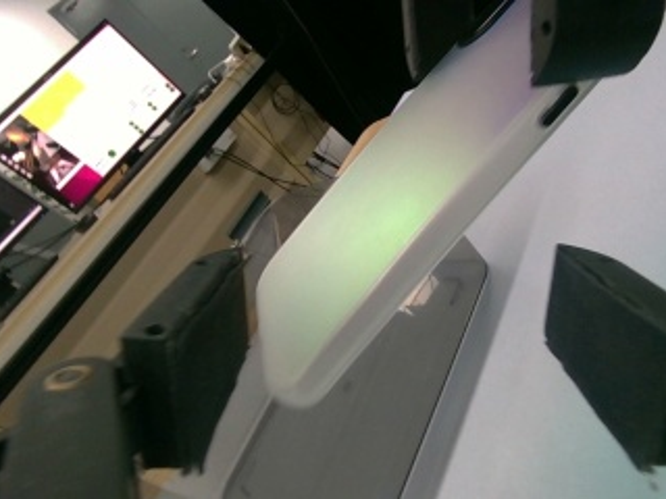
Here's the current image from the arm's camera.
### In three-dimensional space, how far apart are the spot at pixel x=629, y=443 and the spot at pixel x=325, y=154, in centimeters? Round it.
I get 188 centimeters.

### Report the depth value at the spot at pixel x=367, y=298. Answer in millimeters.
The depth is 102 millimeters.

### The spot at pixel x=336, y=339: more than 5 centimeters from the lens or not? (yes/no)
Yes

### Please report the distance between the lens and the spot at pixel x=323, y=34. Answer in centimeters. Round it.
I'd estimate 140 centimeters.

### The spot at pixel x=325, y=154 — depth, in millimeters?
The spot at pixel x=325, y=154 sits about 1899 millimeters away.

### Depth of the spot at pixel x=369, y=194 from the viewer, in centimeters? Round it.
The depth is 13 centimeters.

